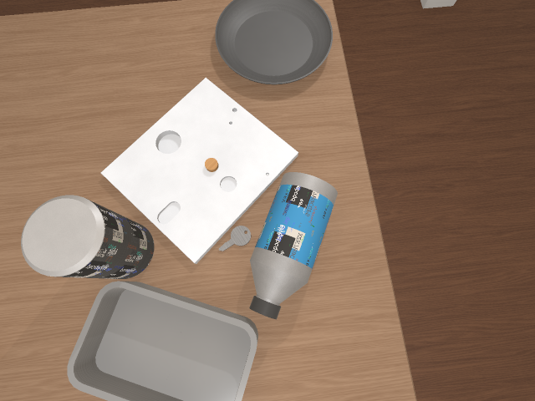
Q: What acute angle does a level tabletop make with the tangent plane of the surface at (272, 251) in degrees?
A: 22 deg
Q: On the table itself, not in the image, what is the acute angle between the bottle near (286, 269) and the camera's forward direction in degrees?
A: 21 deg
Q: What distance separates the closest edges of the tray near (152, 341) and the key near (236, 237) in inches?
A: 2.4in
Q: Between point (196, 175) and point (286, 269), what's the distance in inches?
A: 6.4in
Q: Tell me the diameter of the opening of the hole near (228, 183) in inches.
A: 0.8in
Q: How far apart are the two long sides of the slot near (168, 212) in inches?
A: 0.7in
